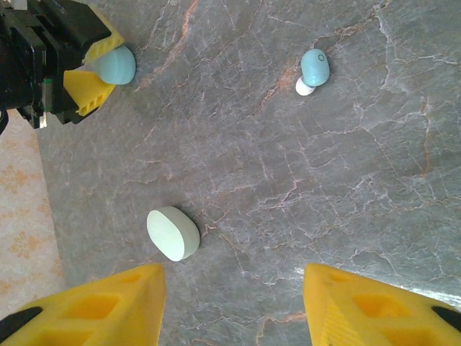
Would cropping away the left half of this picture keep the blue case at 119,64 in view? no
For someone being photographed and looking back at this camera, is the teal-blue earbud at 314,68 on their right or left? left
